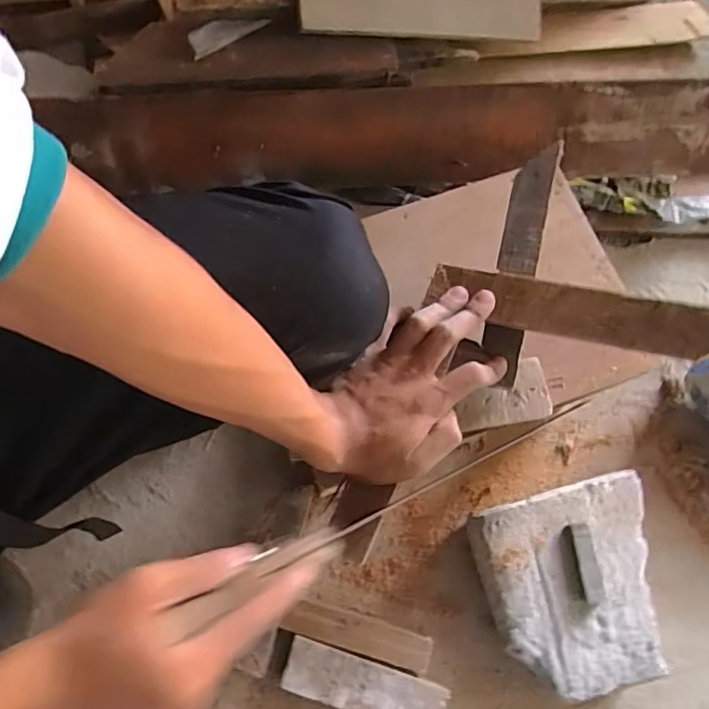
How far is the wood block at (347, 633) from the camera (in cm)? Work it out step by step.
Endpoints: (290, 611), (430, 657)
Real size ≈ 16.2 cm
Size in pixels = √((430 − 290)² + (657 − 611)²) = 147 px
Focal length ≈ 550 px
Depth = focal length × real size / size in pixels = 550 × 16.2 / 147 = 60.6 cm
